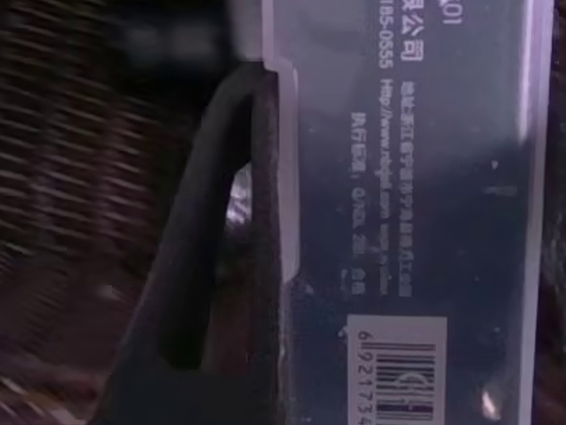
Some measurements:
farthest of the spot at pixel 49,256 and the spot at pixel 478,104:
The spot at pixel 49,256
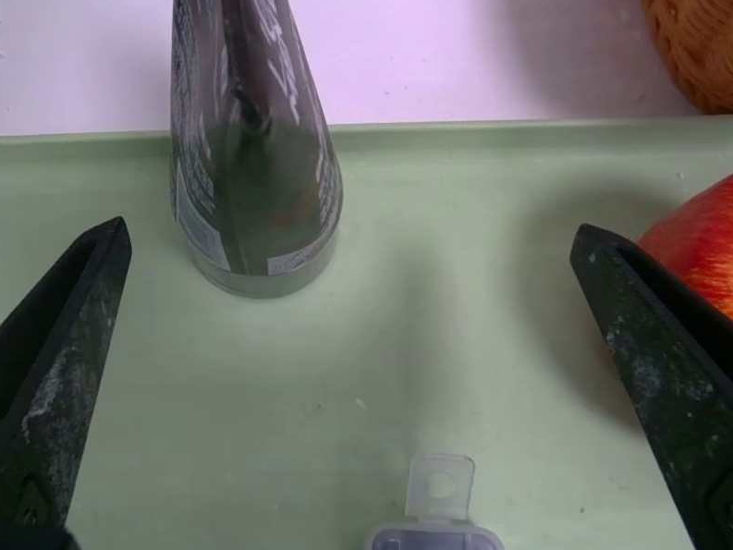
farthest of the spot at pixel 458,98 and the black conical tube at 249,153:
The spot at pixel 458,98
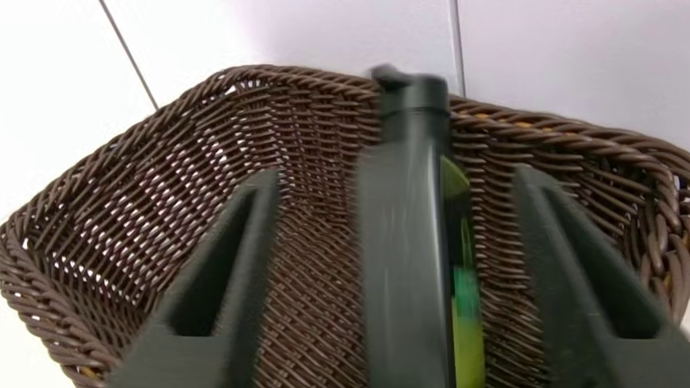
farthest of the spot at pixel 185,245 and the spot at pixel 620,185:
The spot at pixel 185,245
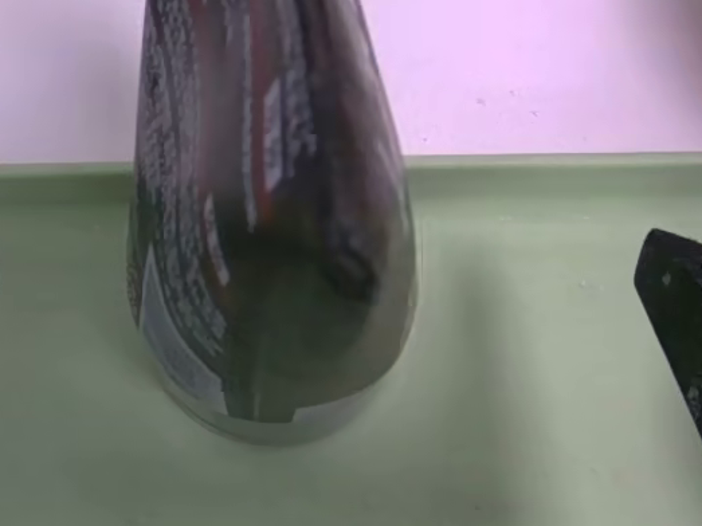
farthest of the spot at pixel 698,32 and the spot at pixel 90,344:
The spot at pixel 698,32
